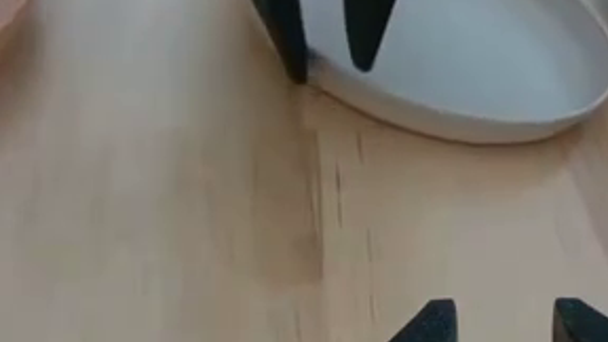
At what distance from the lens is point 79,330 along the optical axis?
0.185 meters

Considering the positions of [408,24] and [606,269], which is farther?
[408,24]

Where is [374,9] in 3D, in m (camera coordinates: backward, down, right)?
(-0.253, -0.059, 0.026)

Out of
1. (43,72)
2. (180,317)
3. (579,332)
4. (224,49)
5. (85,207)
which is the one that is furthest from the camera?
(224,49)

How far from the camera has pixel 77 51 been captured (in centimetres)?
26.7

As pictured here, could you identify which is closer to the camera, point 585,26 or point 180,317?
point 180,317

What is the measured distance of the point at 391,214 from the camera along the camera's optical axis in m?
0.237

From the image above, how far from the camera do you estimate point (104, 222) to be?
0.698 ft

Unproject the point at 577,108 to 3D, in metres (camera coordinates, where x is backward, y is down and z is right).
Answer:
(-0.299, -0.029, 0.124)

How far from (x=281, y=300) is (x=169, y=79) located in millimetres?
103

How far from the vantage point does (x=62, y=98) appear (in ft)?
0.814

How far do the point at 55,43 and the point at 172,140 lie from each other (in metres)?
0.060

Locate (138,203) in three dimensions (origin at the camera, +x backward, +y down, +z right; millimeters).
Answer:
(-220, 10, -48)

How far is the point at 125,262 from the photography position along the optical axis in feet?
0.666

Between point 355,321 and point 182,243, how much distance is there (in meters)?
0.055

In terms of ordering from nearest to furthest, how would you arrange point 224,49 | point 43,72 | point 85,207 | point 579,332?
point 579,332
point 85,207
point 43,72
point 224,49

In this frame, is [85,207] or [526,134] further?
[526,134]

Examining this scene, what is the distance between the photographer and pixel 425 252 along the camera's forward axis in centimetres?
22.7

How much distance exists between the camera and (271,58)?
290 millimetres

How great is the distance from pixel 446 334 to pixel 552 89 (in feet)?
0.846

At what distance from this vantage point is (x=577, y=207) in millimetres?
259

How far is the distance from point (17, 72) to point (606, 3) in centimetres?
32.8

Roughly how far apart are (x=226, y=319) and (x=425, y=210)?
84mm
